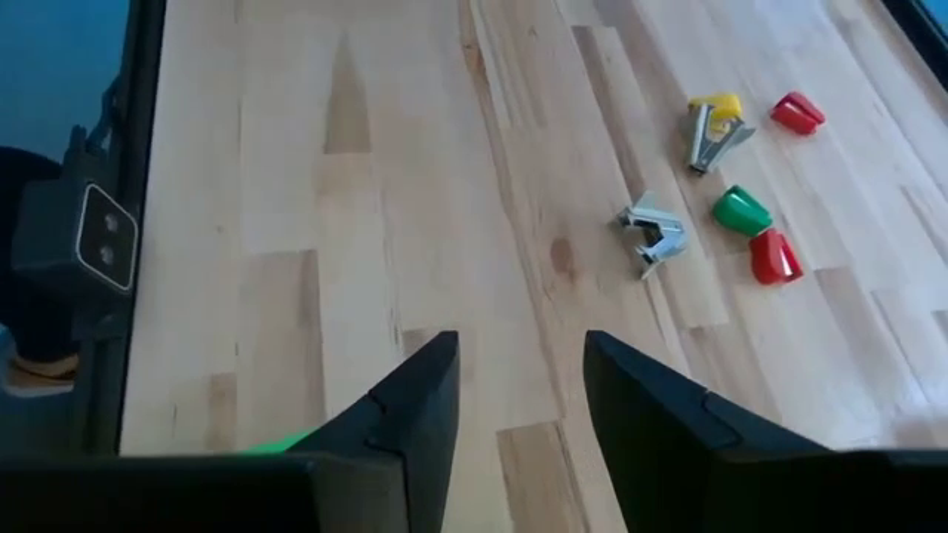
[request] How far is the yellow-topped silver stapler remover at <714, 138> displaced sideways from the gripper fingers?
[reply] Right by 17.3 centimetres
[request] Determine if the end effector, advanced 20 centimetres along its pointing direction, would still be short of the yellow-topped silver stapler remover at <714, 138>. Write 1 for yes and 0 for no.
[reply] 1
